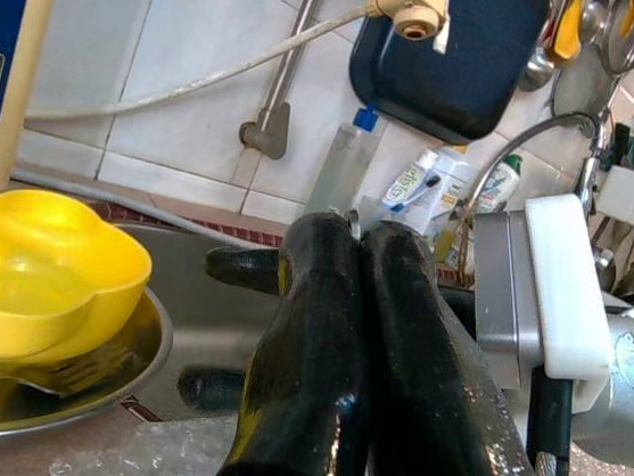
**hey which is further back, the yellow bowl near (36, 278) or the fork near (52, 374)**
The more distant is the yellow bowl.

**What's the range from the camera to the point at (220, 6)? Give it in centimetres.**
I'd estimate 51.7 centimeters.

**If I drew a straight line from the point at (509, 342) to the point at (363, 23), how long would it be? Give it in centimetres.**
Looks like 60.7 centimeters.

**At what distance from the camera does the point at (509, 342) appear? Give it in centimetres.**
Estimated at 11.5 centimeters.

